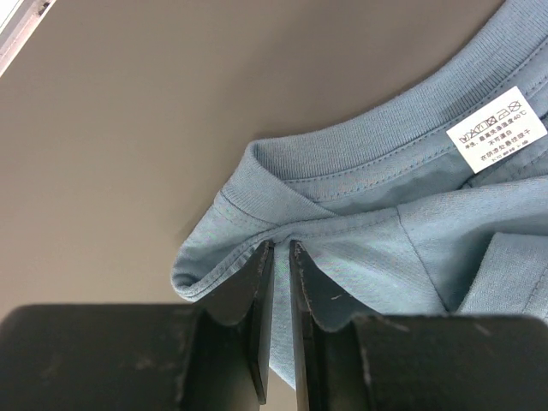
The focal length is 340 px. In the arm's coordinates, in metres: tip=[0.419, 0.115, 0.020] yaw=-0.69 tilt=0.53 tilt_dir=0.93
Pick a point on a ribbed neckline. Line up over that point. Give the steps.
Ribbed neckline: at (377, 145)
Spot straight below the gripper: (280, 249)
Error right in the picture ≈ 0.039 m
Error up in the picture ≈ 0.046 m
Picture right, in the arm's axes = (cos(yaw), sin(yaw)) = (cos(-0.69), sin(-0.69)) = (0.771, -0.637)
Picture up, in the arm's axes = (-sin(yaw), cos(yaw)) = (0.637, 0.771)
Move = error right × picture right + error up × picture up = 0.039 × (0.771, -0.637) + 0.046 × (0.637, 0.771) = (0.059, 0.011) m
Target = tip + move = (0.419, 0.115) + (0.059, 0.011) = (0.478, 0.126) m
Length of the move = √(0.059² + 0.011²) = 0.060 m
Lined up already (within 0.02 m)? 0.060 ≥ 0.02, so no
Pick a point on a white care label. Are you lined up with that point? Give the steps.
White care label: at (497, 128)
Spot straight below the gripper: (280, 249)
Error right in the picture ≈ 0.076 m
Error up in the picture ≈ 0.054 m
Picture right, in the arm's axes = (cos(yaw), sin(yaw)) = (cos(-0.69), sin(-0.69)) = (0.771, -0.637)
Picture up, in the arm's axes = (-sin(yaw), cos(yaw)) = (0.637, 0.771)
Move = error right × picture right + error up × picture up = 0.076 × (0.771, -0.637) + 0.054 × (0.637, 0.771) = (0.093, -0.007) m
Target = tip + move = (0.419, 0.115) + (0.093, -0.007) = (0.512, 0.108) m
Length of the move = √(0.093² + (-0.007)²) = 0.093 m
Lined up (within 0.02 m)? 0.093 ≥ 0.02, so no
